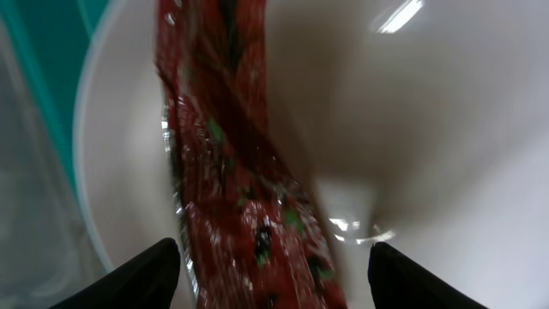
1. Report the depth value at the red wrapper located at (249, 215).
10.3 cm
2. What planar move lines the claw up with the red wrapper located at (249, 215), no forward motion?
Left by 0.9 cm, up by 0.7 cm
